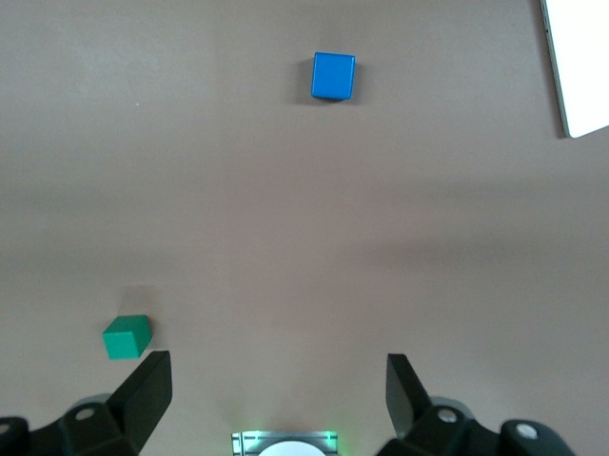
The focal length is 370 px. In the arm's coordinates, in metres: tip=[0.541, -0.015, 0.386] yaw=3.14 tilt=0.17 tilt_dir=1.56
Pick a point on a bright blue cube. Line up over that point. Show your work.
Bright blue cube: at (333, 68)
Spot straight below the gripper: (296, 194)
Offset right in the image ≈ 0.047 m
Offset up in the image ≈ 0.163 m
Image right, in the arm's axes = (cos(yaw), sin(yaw)) = (cos(3.14), sin(3.14)) = (-1.000, 0.002)
Image up, in the arm's axes = (-sin(yaw), cos(yaw)) = (-0.002, -1.000)
Move = offset right × image right + offset up × image up = 0.047 × (-1.000, 0.002) + 0.163 × (-0.002, -1.000) = (-0.047, -0.163) m
Goal = tip + move = (0.541, -0.015) + (-0.047, -0.163) = (0.494, -0.178) m
Distance to move = √((-0.047)² + (-0.163)²) = 0.170 m
Lined up to begin with (within 0.02 m)? 0.170 ≥ 0.02, so no
